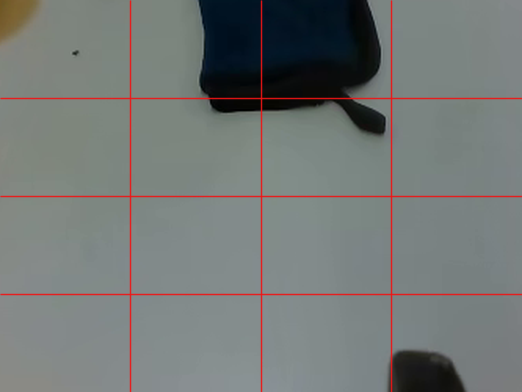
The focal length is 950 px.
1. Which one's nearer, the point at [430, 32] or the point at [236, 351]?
The point at [236, 351].
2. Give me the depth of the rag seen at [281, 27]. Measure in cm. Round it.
58 cm.
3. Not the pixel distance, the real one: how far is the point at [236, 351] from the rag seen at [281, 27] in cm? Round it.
Around 21 cm, point to point.
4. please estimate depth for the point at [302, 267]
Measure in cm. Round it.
Estimated at 51 cm.
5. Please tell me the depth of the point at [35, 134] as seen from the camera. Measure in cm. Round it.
The camera is 56 cm from the point at [35, 134].
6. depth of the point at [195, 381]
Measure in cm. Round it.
48 cm.
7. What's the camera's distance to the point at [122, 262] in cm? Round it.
Around 52 cm.
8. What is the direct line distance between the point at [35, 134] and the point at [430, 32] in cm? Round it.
About 25 cm, straight-line.
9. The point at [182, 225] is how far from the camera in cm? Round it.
It's 53 cm away.
